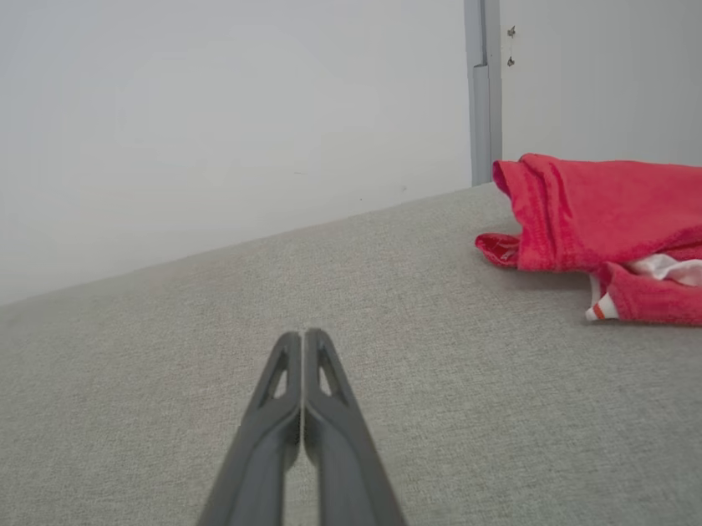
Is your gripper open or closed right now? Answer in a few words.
Closed, or very nearly so.
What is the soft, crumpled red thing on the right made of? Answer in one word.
Fabric
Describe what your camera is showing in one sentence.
Your dark gripper fingers point out over a plain grey surface, with a bunched-up red cloth item on the right and a white wall or panel behind.
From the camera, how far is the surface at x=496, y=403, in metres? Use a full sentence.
The surface at x=496, y=403 is at a depth of 0.216 meters.
